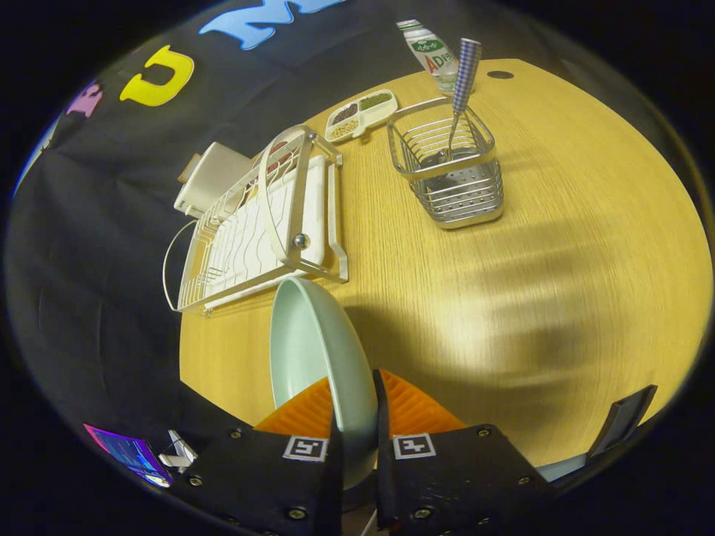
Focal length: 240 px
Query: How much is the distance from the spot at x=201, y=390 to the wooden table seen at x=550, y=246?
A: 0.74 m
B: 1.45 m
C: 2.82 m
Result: A
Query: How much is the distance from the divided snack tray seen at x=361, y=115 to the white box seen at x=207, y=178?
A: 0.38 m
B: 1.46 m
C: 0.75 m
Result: A
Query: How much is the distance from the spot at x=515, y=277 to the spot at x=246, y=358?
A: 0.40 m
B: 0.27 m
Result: A
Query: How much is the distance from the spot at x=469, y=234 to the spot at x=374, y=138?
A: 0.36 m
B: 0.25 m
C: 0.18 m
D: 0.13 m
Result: B
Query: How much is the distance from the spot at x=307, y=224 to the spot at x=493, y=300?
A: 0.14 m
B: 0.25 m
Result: B
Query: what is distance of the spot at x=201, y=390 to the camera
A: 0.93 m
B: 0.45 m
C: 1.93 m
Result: B
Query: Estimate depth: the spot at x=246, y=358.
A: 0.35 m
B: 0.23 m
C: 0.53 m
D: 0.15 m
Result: A
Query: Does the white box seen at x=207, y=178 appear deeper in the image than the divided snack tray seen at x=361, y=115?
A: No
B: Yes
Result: B
